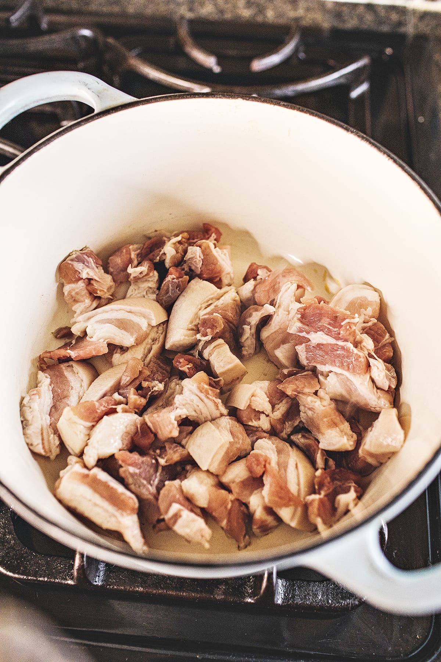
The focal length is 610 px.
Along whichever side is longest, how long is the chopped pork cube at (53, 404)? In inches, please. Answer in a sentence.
The estimate for the length of the chopped pork cube at (53, 404) is 2 in.

